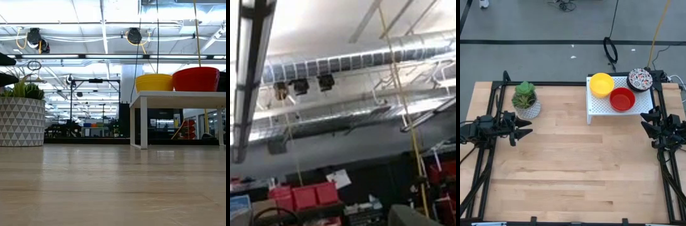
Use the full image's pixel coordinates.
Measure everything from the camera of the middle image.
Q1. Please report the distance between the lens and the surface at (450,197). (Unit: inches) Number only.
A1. 148.7

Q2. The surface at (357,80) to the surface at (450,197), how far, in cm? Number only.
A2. 187.2

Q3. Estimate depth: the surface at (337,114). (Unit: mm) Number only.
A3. 4974

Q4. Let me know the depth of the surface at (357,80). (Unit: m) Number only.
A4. 5.076

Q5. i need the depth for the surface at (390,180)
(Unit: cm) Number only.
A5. 501.4

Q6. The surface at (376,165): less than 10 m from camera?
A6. Yes.

